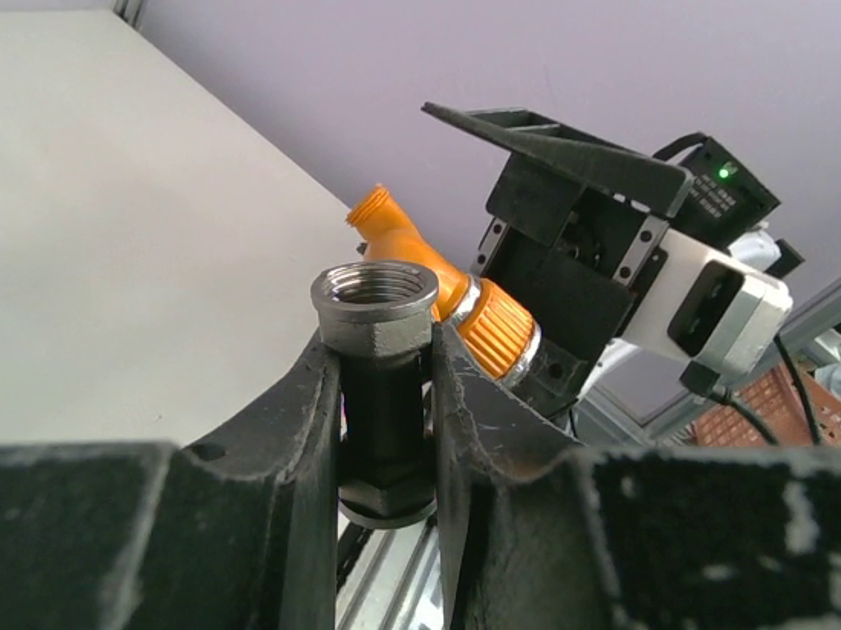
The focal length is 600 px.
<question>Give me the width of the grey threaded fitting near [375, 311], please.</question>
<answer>23 mm</answer>
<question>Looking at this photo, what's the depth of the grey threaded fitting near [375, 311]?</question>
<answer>114 mm</answer>
